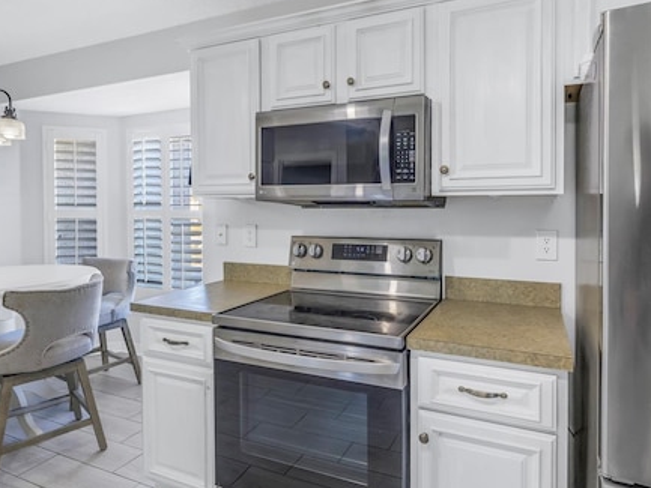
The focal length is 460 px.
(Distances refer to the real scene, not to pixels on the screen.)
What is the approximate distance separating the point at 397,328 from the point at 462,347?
245mm

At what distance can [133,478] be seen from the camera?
2.29 m

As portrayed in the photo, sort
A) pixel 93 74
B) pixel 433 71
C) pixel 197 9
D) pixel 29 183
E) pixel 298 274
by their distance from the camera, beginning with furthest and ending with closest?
pixel 29 183
pixel 93 74
pixel 197 9
pixel 298 274
pixel 433 71

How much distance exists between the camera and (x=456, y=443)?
142 cm

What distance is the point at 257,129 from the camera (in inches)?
78.9

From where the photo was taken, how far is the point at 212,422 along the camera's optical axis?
1.86 m

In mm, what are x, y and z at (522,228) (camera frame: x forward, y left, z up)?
(1898, -823, 61)

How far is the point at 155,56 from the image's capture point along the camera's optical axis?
3048 mm

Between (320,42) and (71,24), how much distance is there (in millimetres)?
2073

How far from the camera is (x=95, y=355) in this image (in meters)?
4.06

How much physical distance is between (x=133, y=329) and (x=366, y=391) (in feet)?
10.5

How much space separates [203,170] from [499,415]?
1698mm

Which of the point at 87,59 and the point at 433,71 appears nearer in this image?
the point at 433,71

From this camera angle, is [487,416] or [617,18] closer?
[617,18]

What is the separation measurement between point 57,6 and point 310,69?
6.39ft

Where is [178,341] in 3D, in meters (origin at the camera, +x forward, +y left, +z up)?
(1.93, 0.61, -0.41)

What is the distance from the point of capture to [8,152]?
4.10m

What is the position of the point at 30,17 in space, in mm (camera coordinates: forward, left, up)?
(3074, 1893, 1460)

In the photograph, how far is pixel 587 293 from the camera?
1414 millimetres

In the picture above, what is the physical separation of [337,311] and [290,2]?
1.75m

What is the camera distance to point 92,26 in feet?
10.1

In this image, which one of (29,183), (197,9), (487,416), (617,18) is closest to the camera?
(617,18)

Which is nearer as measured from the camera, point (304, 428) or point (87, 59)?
point (304, 428)
